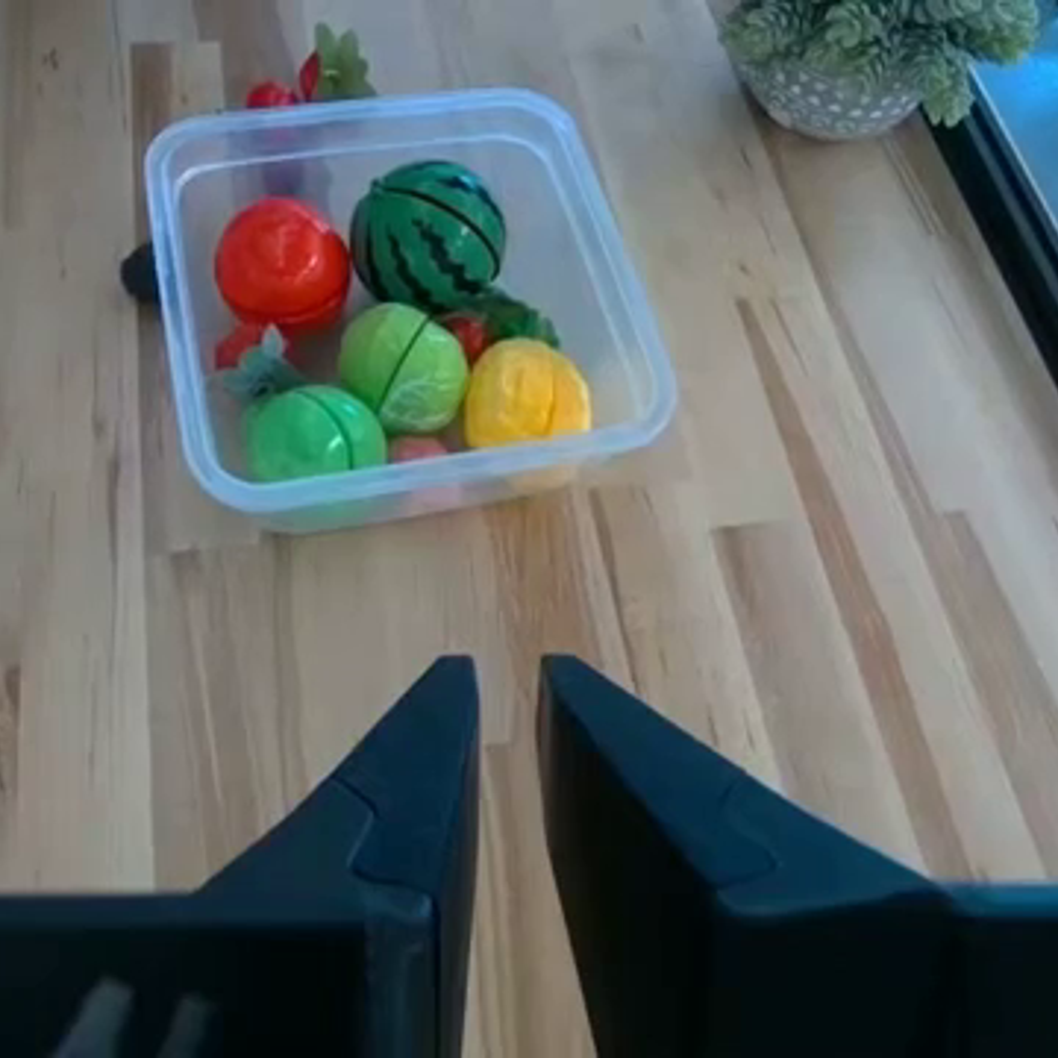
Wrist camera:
Operator: More than 4.3 cm wide: is that true of the striped watermelon ball?
Robot: Yes.
Operator: Tell me the distance between the red fruit at x=465, y=324 and the striped watermelon ball at x=427, y=233. (Unit: cm)
Robot: My estimate is 4.0 cm.
